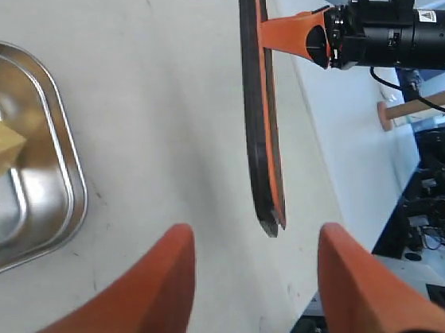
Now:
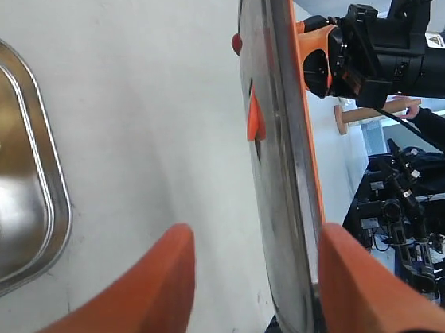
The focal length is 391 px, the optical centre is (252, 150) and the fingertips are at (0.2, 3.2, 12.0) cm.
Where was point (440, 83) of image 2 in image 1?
[436, 54]
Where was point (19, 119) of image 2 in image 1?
[43, 118]
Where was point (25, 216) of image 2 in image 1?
[50, 200]
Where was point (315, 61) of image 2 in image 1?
[317, 36]
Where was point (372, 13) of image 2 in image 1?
out of view
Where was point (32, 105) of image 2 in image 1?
[53, 105]
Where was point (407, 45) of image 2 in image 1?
[397, 19]
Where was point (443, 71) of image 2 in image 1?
[434, 41]
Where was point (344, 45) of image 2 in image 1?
[340, 22]
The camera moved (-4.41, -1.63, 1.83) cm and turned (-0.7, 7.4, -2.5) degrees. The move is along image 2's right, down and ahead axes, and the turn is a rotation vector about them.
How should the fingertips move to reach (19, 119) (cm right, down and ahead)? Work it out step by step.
In image 1: (43, 118)
Lens distortion: small
Without the rotation = (43, 118) rotated by (0.7, -7.4, 2.5) degrees = (-26, 99)
Disparity in x = -26 - 19 = -45 px
Pixels from centre = -26 - 252 = -278 px
Depth = (focal length * move right - pixels from centre * move ahead) / disparity = (391 * (-4.41) - (-278) * 1.83) / (-45) = (-1724.31 - (-508.74)) / (-45) = -1215.57 / (-45) = 27.0 cm
Right of the camera ≈ -15.9 cm
Down from the camera ≈ -2.1 cm
From the fingertips = (right, down, depth) - fingertips = (-15.9, -2.1, 27.0) - (0.2, 3.2, 12.0) = (-16.1, -5.3, 15.0) cm
Would closing now pinch that exact spot? no
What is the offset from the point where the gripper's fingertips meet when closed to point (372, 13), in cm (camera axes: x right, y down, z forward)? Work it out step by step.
In image 1: out of view, so can't triangulate
Depth by eye ≈ 32.0 cm
Right of the camera = (x - centre x) * depth / focal length = (372 - 252) * 32.0 / 391 = 9.8 cm
Down from the camera = (y - centre y) * depth / focal length = (13 - 150) * 32.0 / 391 = -11.2 cm
From the fingertips = (right, down, depth) - fingertips = (9.8, -11.2, 32.0) - (0.2, 3.2, 12.0) = (9.6, -14.4, 20.0) cm
Would closing now pinch that exact spot? no
